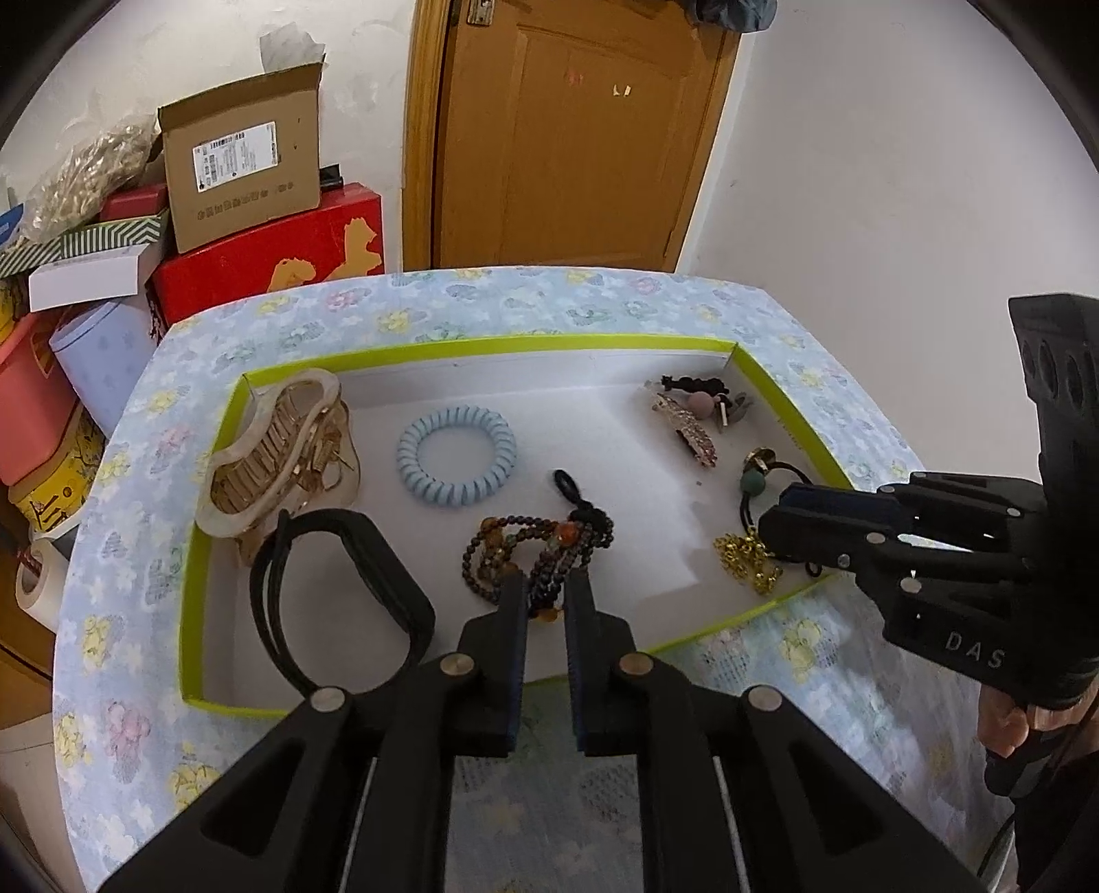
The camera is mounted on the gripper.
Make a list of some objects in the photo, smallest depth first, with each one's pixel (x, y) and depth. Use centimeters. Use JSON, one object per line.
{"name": "black cord bracelet", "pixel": [382, 573], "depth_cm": 12.5}
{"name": "beige hair claw clip", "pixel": [296, 451], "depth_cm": 13.2}
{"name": "beaded bracelet", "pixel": [570, 543], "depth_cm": 15.0}
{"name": "light blue coil hair tie", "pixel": [417, 481], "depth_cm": 16.7}
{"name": "black hair tie", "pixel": [761, 462], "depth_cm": 19.1}
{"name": "white shallow box", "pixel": [588, 414], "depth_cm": 21.3}
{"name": "red box", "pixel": [342, 238], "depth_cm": 54.9}

